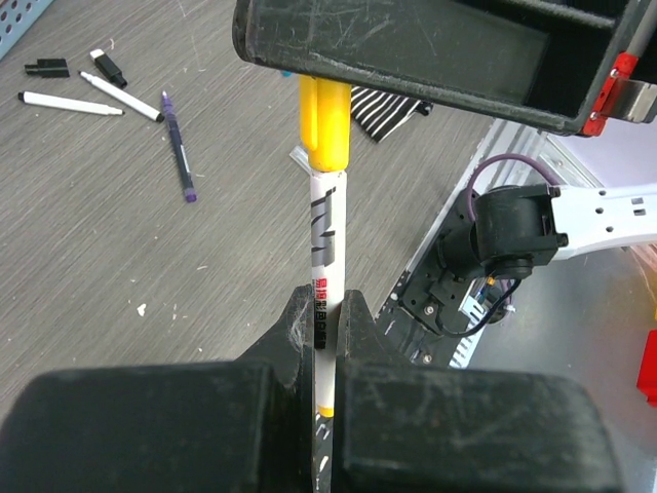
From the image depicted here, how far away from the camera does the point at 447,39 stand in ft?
0.305

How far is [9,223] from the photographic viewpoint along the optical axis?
0.333 meters

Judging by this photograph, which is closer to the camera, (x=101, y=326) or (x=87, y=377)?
(x=87, y=377)

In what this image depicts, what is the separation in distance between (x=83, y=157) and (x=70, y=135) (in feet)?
0.081

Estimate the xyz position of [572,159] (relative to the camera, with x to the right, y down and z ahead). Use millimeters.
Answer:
(393, -143, 642)

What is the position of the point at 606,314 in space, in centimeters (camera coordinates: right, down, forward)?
(41.4, 9.9, 59.3)

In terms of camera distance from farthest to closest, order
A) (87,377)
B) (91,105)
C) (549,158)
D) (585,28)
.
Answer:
(549,158)
(91,105)
(585,28)
(87,377)

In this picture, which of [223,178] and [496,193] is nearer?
[496,193]

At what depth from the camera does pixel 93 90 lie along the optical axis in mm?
386

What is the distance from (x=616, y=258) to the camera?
2.084ft

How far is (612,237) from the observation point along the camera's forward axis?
0.348 metres

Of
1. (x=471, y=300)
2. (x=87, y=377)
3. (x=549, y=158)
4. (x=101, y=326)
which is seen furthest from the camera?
(x=549, y=158)

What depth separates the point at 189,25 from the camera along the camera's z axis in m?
0.444

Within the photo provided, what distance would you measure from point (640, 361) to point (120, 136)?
75.4 cm

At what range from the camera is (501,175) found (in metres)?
0.575

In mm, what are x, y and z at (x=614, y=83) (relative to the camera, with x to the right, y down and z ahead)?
(73, -42, 101)

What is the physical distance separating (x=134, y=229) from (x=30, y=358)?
0.132 metres

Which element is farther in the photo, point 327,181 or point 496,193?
point 496,193

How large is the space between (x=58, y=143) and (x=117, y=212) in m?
0.082

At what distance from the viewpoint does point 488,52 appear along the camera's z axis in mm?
97

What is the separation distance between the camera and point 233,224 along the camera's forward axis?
1.339ft

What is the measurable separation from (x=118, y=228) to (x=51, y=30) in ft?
0.683

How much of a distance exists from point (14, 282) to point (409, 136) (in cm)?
45.1
